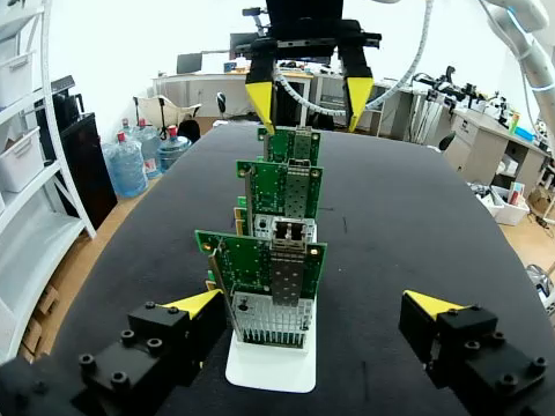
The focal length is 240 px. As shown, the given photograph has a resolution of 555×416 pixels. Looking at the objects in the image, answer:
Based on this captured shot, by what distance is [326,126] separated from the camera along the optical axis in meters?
2.37

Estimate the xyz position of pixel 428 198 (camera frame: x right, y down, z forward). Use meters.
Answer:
(0.296, -0.019, 0.414)

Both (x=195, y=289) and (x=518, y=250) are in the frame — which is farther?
(x=518, y=250)

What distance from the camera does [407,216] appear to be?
0.37 meters

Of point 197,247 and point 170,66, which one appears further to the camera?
point 170,66

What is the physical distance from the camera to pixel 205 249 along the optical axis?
121 mm

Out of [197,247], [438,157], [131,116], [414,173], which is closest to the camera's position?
[197,247]

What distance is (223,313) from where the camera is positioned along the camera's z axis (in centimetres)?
10.4

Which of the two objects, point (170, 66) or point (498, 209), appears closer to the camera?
point (498, 209)

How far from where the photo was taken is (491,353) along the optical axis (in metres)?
0.04

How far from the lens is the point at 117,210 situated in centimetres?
151.2

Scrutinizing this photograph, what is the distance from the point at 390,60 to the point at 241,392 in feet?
10.08

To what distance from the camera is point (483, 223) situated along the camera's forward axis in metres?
0.35

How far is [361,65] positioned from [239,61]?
105.88 inches

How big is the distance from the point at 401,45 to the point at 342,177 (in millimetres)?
2746

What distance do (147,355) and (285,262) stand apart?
0.225 feet

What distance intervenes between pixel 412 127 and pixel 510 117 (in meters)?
1.34

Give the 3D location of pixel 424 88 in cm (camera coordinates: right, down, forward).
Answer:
(153.4, -130.2, 202.2)

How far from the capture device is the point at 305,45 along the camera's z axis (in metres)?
0.18

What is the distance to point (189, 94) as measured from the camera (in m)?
2.92

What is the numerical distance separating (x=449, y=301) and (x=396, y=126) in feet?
9.54

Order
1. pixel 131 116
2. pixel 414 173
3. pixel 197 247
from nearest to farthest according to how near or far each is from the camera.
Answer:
1. pixel 197 247
2. pixel 414 173
3. pixel 131 116

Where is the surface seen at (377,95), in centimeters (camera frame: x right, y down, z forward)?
(111.9, -131.4, 242.1)
